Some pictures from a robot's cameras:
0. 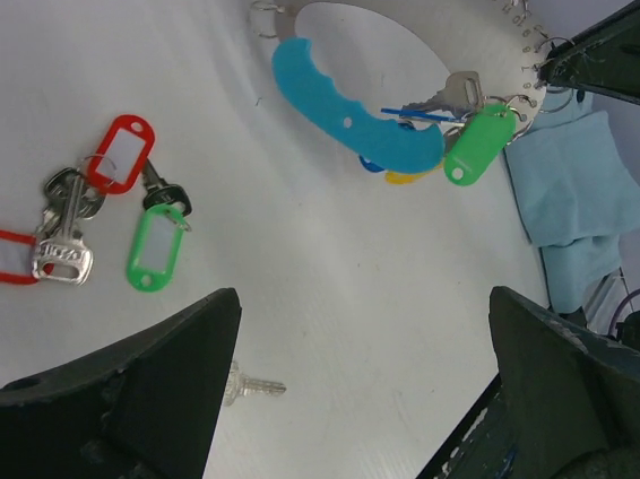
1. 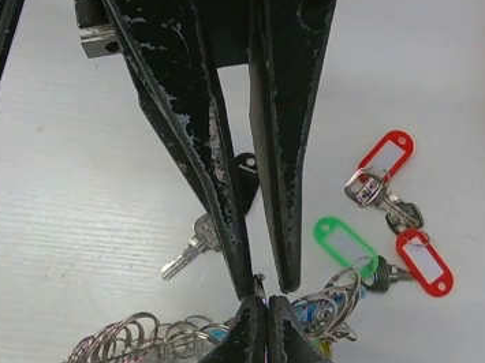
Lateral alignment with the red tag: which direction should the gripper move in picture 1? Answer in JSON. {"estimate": "right"}
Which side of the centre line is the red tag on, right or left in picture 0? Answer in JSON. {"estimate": "left"}
